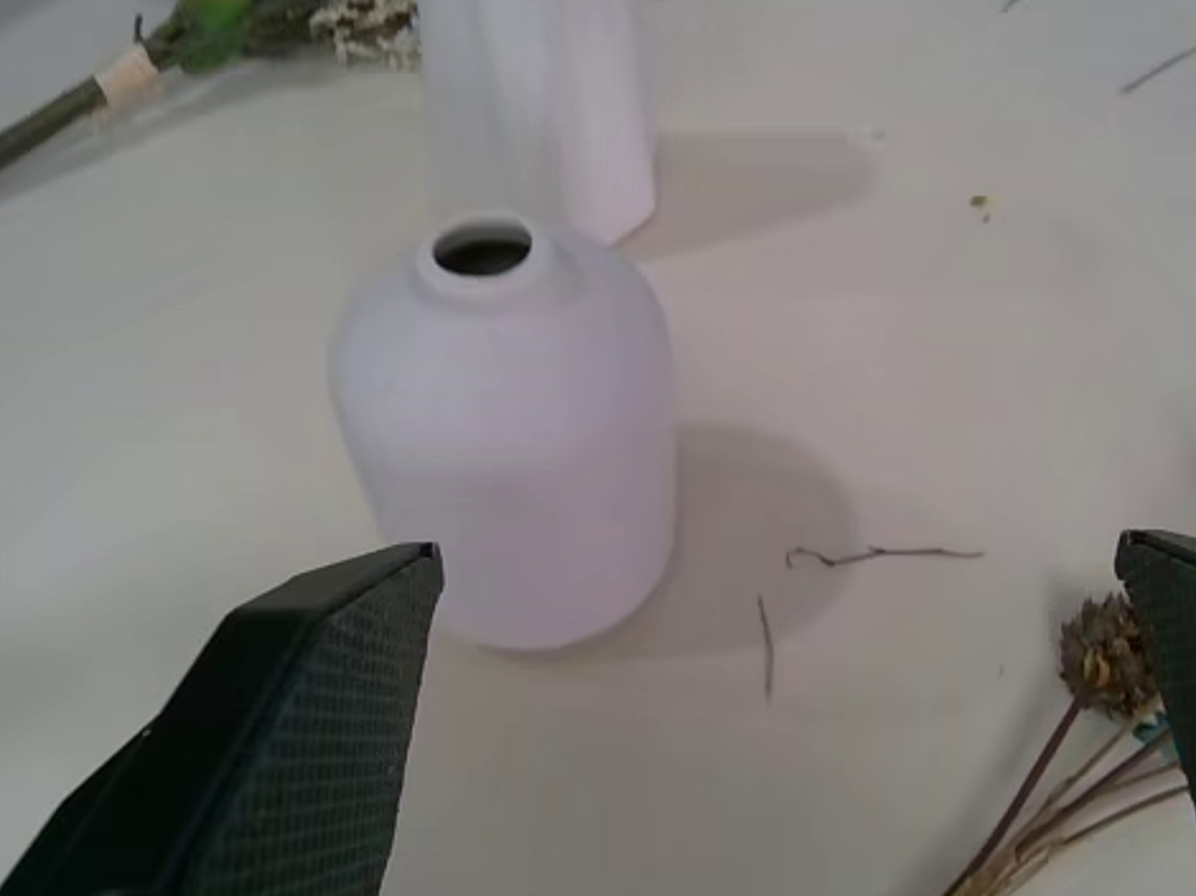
Operator: From where this photo was taken, how far away is the tall vase at [500, 367] in cm?
Robot: Approximately 19.1 cm.
Operator: To grasp the tall vase at [500, 367], what opening width is needed in cm?
Robot: Approximately 6.8 cm.
